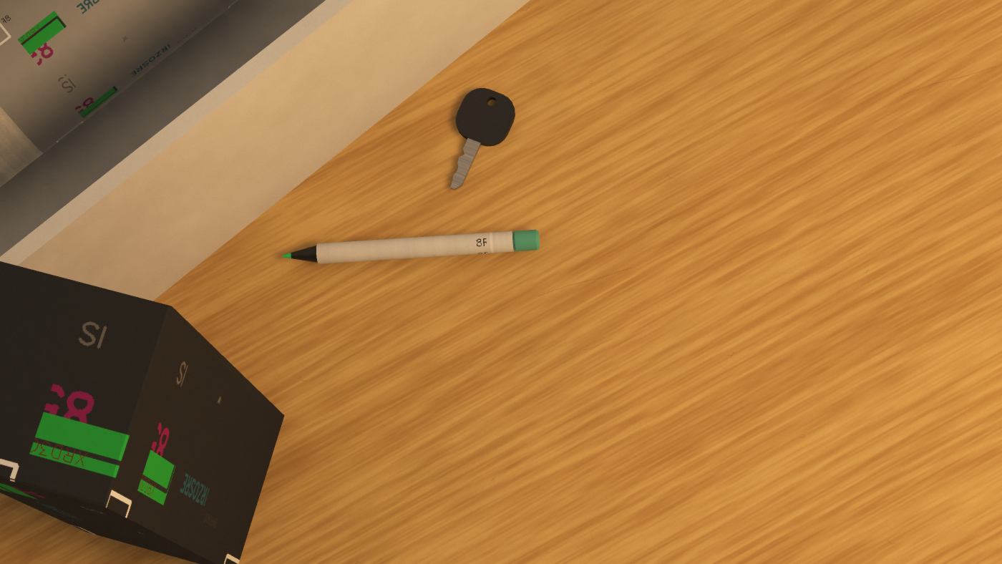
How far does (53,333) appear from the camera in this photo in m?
0.66

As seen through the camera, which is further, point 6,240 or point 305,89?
point 6,240

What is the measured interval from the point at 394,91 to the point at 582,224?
3.88 inches

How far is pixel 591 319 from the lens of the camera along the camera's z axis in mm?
849

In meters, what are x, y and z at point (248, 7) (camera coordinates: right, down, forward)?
(-0.112, -0.121, 0.895)

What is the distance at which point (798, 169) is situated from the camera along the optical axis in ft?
2.81

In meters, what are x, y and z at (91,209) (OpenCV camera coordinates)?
(-0.153, -0.027, 0.755)

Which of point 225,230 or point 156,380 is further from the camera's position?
point 225,230

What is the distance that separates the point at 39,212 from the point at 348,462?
17.7cm

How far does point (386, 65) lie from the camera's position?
2.746 ft

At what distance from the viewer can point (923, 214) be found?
848mm

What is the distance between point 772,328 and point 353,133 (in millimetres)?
197

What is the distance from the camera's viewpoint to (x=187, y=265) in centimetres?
86.3

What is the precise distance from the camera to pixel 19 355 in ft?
2.18

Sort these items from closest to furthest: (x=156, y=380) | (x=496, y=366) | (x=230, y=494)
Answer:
1. (x=156, y=380)
2. (x=230, y=494)
3. (x=496, y=366)

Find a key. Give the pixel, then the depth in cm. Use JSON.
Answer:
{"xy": [481, 126], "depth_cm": 87.1}

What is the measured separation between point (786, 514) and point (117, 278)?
28.8cm

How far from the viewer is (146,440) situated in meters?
0.67
